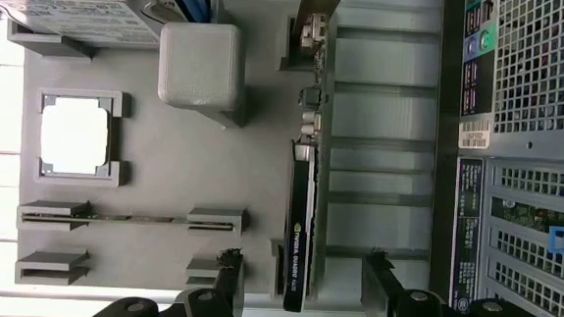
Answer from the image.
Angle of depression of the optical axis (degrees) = 88
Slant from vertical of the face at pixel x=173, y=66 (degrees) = 85
